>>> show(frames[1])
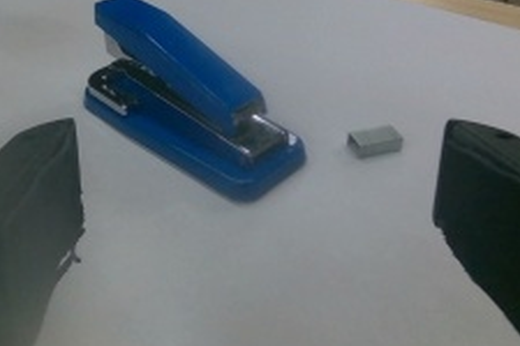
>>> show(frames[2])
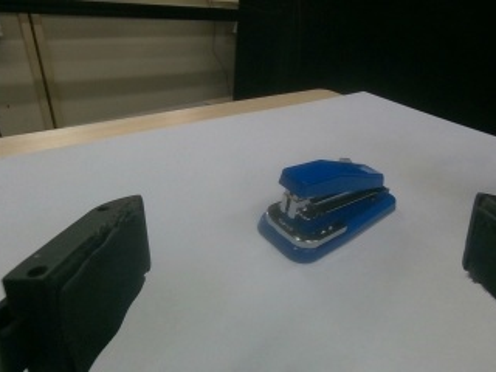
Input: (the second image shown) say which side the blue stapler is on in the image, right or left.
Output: Right
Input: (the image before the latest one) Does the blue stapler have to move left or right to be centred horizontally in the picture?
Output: Right
